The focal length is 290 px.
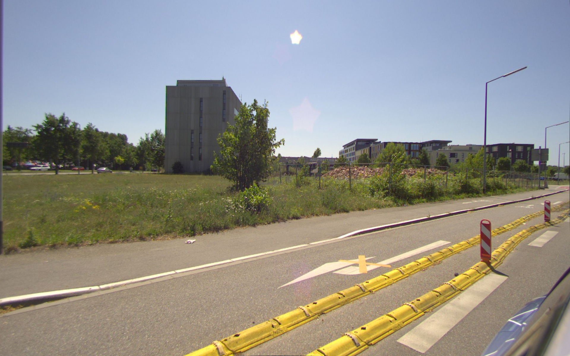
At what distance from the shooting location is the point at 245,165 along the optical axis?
1611cm

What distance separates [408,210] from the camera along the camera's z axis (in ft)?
38.5

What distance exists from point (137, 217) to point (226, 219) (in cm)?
242

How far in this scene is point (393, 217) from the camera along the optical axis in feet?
32.4

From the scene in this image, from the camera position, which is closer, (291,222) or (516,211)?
(291,222)

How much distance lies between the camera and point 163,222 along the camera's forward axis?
24.0ft

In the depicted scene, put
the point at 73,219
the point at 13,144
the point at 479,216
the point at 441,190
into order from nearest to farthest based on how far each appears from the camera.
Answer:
1. the point at 73,219
2. the point at 479,216
3. the point at 441,190
4. the point at 13,144

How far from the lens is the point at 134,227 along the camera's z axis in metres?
6.75

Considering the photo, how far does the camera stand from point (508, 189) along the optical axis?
2677cm

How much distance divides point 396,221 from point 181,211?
21.2 ft

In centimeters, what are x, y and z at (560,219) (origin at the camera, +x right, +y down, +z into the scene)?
(953, 148, 1006)

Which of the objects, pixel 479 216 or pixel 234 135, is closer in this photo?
pixel 479 216

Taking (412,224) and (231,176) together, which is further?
(231,176)

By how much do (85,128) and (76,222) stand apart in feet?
208

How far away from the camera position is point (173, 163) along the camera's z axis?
75754 millimetres

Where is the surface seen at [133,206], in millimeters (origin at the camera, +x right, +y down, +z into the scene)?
(-4870, 1017, 9687)

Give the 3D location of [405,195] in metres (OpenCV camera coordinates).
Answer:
(6.39, 1.01, 15.19)

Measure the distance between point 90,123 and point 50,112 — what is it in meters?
9.00

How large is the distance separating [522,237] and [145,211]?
9.84m

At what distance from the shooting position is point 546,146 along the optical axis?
3589cm

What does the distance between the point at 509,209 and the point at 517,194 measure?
1357 cm

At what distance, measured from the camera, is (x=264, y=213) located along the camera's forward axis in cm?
873

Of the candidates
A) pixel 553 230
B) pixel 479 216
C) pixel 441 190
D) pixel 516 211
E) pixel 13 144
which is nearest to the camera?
pixel 553 230
